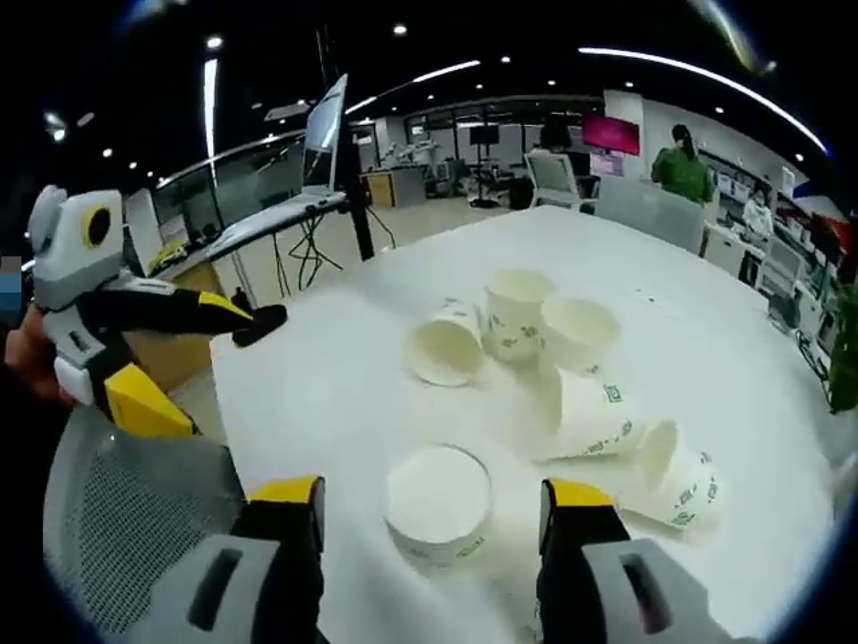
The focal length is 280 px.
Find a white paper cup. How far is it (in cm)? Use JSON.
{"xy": [443, 352], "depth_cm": 27.5}
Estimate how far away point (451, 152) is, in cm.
428.1
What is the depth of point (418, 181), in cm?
406.3
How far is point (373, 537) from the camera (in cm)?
16.4
